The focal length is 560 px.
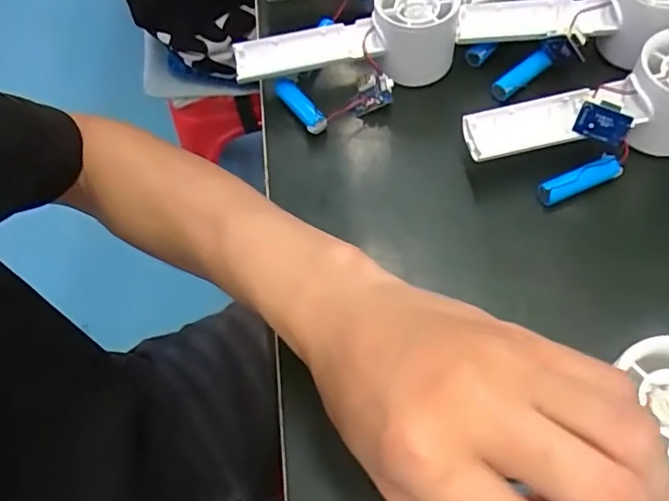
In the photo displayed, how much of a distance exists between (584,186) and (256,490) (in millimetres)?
331

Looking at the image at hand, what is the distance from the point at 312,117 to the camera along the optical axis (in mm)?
386

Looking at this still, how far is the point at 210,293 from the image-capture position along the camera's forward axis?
0.564 metres

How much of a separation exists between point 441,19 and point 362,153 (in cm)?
10.3

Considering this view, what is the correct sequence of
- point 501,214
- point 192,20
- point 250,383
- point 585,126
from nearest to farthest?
point 585,126 → point 501,214 → point 250,383 → point 192,20

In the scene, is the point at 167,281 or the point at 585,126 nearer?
the point at 585,126

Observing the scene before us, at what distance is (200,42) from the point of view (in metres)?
0.768

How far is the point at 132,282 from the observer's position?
562mm

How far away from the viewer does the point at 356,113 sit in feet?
1.303

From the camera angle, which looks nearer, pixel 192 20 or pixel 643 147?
pixel 643 147

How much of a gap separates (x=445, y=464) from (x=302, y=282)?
0.102 metres

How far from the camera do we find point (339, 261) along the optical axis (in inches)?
9.17

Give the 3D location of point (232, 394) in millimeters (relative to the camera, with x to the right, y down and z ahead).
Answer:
(-90, 128, 494)

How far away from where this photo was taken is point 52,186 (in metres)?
0.317

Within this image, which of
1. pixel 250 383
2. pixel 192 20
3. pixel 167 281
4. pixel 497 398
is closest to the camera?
pixel 497 398

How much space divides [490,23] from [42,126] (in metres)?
0.314

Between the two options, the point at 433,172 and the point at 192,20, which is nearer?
the point at 433,172

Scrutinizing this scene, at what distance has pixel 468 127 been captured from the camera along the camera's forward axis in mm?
350

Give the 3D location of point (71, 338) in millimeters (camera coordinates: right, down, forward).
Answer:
(-168, 56, 356)

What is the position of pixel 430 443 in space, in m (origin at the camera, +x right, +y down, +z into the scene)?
(0.026, 0.053, 0.152)

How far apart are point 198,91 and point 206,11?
155mm

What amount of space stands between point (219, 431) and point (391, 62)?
1.060 ft

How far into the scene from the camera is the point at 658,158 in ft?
1.181
